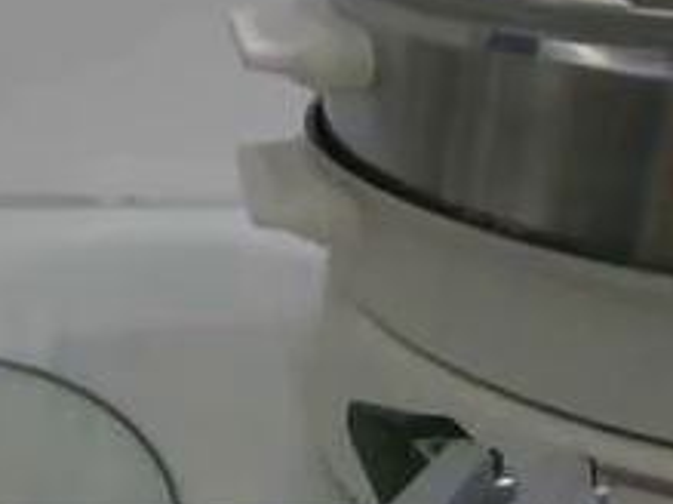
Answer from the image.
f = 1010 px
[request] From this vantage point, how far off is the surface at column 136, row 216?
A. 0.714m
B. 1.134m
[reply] A
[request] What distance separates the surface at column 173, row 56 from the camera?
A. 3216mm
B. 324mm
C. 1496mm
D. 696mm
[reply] D
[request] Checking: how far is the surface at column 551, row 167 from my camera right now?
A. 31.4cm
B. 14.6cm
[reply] A
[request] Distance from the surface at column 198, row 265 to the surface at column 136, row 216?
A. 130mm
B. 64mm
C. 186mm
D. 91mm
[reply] D
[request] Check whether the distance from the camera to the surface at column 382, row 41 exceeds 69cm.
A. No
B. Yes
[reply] A
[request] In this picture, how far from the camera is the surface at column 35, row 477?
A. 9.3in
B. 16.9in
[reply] B
